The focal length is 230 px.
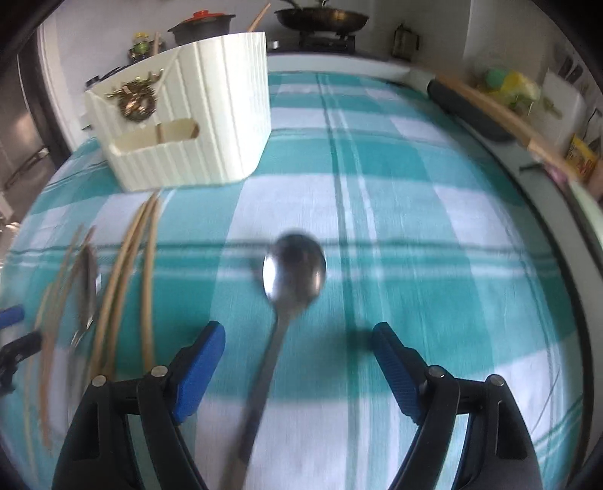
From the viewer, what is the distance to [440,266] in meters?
0.141

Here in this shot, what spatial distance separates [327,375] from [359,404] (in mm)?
24

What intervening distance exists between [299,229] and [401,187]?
0.107m

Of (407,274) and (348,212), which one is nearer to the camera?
(407,274)

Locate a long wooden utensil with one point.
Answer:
(490, 105)

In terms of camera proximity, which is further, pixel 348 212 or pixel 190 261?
pixel 348 212

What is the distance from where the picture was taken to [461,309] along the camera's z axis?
0.123 m

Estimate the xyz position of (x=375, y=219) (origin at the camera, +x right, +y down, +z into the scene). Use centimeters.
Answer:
(5.8, -3.1, 16.5)

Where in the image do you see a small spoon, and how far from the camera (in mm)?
(296, 270), 121 mm

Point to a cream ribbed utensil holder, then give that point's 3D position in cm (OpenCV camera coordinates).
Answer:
(211, 132), at (-6.3, -9.5, 14.4)

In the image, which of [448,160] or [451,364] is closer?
[451,364]

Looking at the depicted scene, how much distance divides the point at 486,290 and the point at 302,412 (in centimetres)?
15.1

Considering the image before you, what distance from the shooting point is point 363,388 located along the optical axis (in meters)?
0.103

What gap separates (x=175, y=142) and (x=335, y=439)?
224 mm

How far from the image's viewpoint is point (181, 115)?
128 millimetres

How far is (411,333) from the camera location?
4.62 inches

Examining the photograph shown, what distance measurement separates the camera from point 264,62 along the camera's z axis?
163 mm

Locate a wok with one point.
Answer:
[320,16]

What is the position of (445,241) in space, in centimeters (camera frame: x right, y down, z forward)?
(11.5, -1.4, 15.4)

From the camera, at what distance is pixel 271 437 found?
0.292ft

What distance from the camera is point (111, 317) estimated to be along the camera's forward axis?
11.7cm
